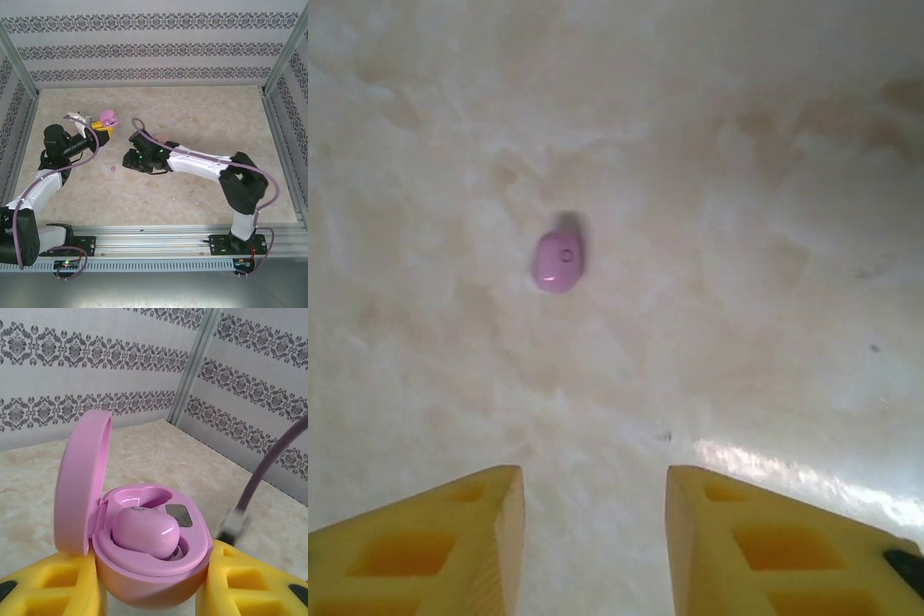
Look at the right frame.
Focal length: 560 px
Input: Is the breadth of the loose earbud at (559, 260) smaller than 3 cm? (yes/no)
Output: Yes.
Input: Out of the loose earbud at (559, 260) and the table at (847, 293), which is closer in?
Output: The table, by the look of it.
